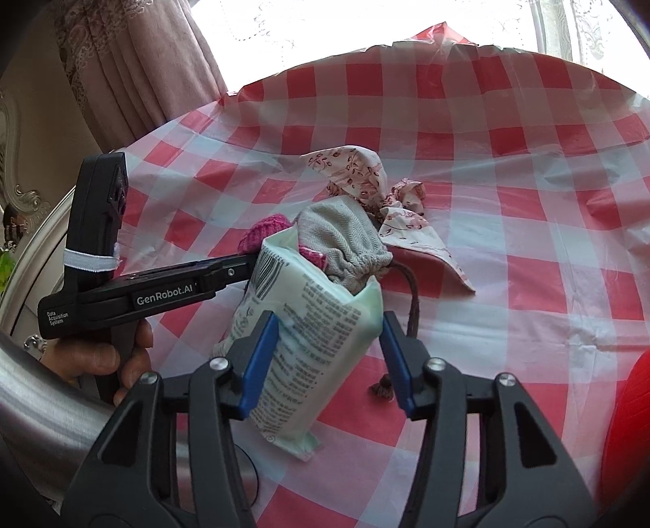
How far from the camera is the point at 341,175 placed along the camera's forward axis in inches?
9.69

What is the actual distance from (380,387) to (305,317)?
7.5 centimetres

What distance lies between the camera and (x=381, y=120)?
1.117ft

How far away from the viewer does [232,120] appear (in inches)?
16.64

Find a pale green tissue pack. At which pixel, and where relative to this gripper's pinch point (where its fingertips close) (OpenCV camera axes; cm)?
(309, 337), offset (-1.0, 0.2, -2.1)

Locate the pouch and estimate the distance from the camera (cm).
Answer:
[341, 240], 18.3 cm

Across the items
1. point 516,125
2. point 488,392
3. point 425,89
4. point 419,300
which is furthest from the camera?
point 425,89

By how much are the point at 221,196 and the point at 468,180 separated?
357 mm

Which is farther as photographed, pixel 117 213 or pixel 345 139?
pixel 345 139

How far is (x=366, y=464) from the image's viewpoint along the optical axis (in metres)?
0.107

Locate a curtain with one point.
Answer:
(134, 61)

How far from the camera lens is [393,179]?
0.301 metres

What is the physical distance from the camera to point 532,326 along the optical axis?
128 mm

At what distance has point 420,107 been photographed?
1.005 ft

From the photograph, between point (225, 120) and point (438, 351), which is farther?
point (225, 120)

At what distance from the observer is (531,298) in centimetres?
14.2

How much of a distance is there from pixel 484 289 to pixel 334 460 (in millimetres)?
160

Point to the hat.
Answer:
(268, 232)

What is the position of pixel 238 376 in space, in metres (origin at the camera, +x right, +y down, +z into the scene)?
(-0.030, 0.041, 0.073)

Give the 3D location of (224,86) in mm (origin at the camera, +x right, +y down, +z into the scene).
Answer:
(-232, -368, 431)

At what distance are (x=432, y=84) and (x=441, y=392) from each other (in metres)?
0.374
